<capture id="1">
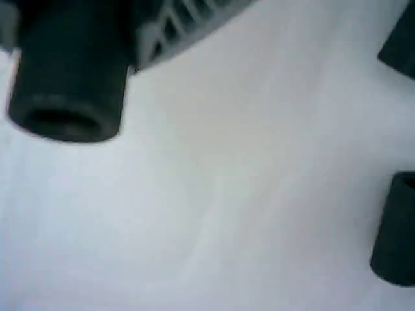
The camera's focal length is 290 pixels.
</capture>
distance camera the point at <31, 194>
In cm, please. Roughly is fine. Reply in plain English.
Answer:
That's 20 cm.
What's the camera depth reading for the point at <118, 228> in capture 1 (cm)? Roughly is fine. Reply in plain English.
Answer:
20 cm or so.
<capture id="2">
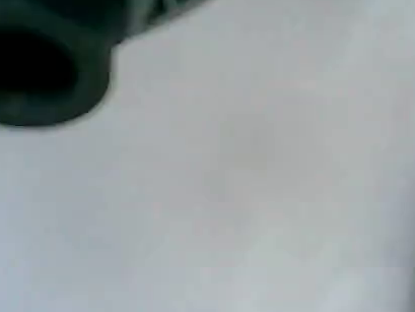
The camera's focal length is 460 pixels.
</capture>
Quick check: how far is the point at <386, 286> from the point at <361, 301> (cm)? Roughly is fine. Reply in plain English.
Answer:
That's roughly 1 cm.
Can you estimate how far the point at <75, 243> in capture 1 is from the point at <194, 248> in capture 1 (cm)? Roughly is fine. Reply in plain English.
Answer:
I'd say 8 cm.
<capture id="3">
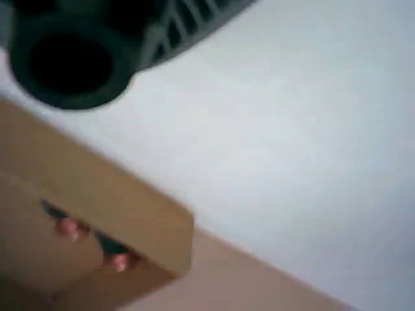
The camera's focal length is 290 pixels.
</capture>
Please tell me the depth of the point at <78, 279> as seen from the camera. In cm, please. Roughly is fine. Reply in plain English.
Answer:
Depth: 24 cm.
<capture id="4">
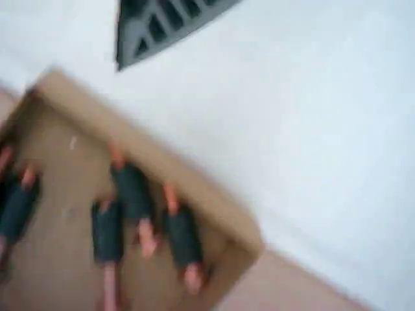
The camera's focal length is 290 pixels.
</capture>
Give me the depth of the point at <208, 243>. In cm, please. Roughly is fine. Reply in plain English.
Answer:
About 35 cm.
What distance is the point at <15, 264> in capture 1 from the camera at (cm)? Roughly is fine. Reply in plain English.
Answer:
I'd say 18 cm.
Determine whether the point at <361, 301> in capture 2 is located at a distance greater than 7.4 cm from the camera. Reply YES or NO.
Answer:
YES
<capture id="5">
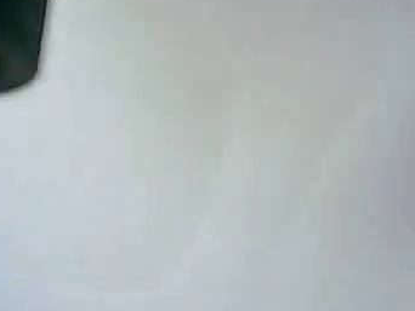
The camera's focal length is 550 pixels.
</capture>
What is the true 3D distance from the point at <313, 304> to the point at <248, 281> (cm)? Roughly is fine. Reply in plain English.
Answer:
3 cm or so.
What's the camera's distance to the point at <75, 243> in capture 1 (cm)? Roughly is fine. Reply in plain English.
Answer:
Somewhere near 19 cm.
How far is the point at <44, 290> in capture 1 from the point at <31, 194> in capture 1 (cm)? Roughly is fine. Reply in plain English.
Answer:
Roughly 6 cm.
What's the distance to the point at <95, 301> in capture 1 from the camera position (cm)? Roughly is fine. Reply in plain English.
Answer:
Depth: 18 cm.
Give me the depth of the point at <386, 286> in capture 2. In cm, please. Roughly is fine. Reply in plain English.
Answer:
The camera is 17 cm from the point at <386, 286> in capture 2.
